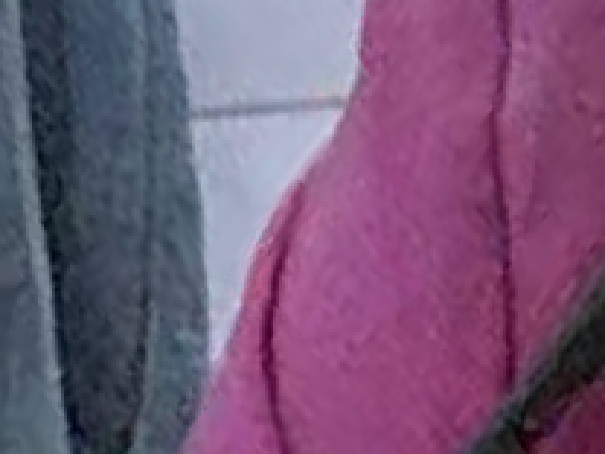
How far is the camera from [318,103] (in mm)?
1179

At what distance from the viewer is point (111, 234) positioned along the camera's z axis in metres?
1.090

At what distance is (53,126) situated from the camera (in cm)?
105.9

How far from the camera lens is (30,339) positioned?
3.543 feet

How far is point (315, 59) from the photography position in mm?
1174

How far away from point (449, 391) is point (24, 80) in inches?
33.82

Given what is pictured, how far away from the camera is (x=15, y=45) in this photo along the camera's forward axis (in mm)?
1044

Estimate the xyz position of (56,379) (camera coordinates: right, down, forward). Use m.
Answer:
(-0.130, 0.081, 1.090)

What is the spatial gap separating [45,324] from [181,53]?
0.531 feet

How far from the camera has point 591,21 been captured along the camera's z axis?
19.9cm

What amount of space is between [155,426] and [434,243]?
93.2cm

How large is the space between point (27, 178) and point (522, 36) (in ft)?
2.841

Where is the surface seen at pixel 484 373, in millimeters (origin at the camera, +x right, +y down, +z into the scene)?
(18, 14, 205)

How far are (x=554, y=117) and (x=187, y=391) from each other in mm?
945

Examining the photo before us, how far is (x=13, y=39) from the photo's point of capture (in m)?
1.042

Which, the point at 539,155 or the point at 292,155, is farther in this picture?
the point at 292,155

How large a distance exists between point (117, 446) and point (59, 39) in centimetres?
23.0

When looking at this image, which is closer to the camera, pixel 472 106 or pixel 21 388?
pixel 472 106

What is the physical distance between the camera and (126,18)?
106.9 centimetres

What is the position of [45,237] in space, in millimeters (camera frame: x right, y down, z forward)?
(-133, 5, 1059)

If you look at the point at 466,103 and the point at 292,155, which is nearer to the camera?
the point at 466,103
